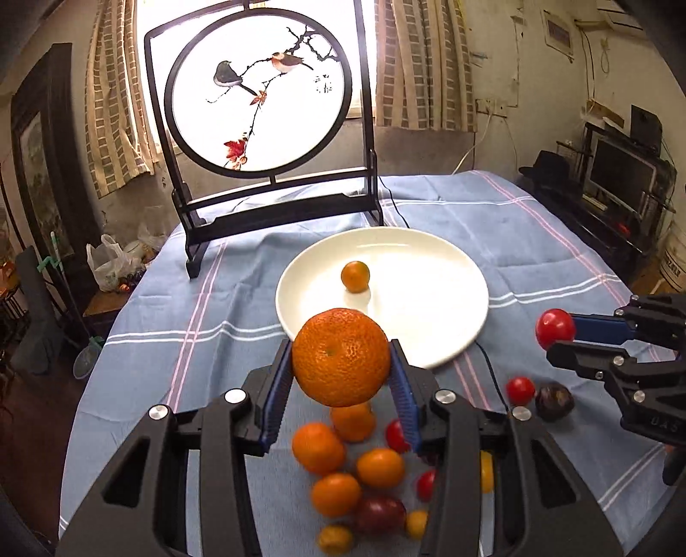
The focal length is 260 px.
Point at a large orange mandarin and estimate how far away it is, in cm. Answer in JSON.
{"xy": [341, 352], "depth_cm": 9.9}
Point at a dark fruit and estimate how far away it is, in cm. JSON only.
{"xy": [549, 405], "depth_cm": 17.1}
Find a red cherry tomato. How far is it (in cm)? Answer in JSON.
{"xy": [556, 324], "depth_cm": 11.3}
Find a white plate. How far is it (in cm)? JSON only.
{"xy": [427, 294], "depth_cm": 32.2}
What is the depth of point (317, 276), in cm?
36.2
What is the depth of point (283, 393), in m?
0.09
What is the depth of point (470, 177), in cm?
65.1
